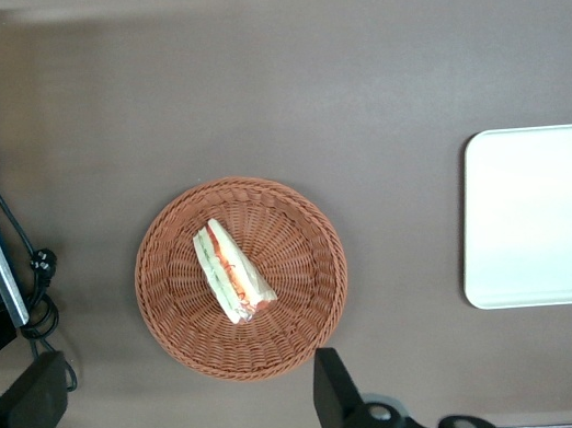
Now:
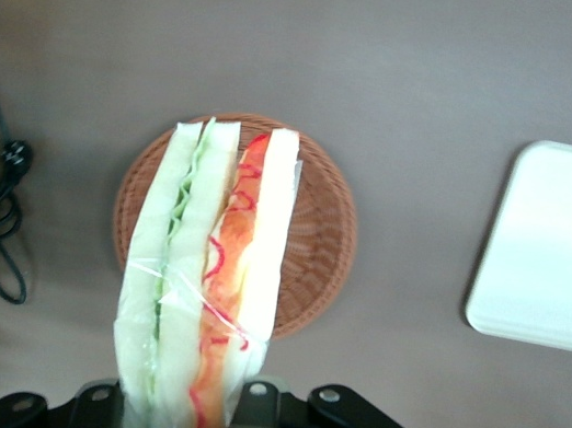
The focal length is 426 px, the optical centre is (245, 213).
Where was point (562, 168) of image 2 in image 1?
[506, 147]
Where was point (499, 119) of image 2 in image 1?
[438, 123]
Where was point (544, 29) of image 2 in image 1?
[449, 41]
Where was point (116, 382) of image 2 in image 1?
on the gripper
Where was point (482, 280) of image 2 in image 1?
[471, 262]
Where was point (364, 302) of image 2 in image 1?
[372, 310]
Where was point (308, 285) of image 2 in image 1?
[317, 307]
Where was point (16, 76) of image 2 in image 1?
[28, 196]
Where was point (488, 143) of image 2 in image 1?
[435, 145]
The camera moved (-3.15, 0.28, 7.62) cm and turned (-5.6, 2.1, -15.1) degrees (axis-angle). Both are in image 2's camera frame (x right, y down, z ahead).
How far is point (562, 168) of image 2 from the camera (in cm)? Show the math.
In image 1: (506, 147)
Lens distortion: small
Corrected for the turn = (506, 147) rotated by (5.6, -2.1, 15.1) degrees = (501, 174)
Shift in x = 501 - 562 = -61 px
Pixels from centre = 501 - 245 = 256 px
Depth = (focal length * move right - pixels from centre * move ahead) / shift = (426 * (-3.15) - 256 * 7.62) / (-61) = (-1341.9 - 1950.72) / (-61) = -3292.62 / (-61) = 54.0 cm
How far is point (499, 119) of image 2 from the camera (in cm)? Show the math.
In image 1: (438, 123)
Lens distortion: small
Corrected for the turn = (438, 123) rotated by (5.6, -2.1, 15.1) degrees = (445, 133)
Shift in x = 445 - 499 = -54 px
Pixels from centre = 445 - 245 = 200 px
Depth = (focal length * move right - pixels from centre * move ahead) / shift = (426 * (-3.15) - 200 * 7.62) / (-54) = (-1341.9 - 1524) / (-54) = -2865.9 / (-54) = 53.1 cm
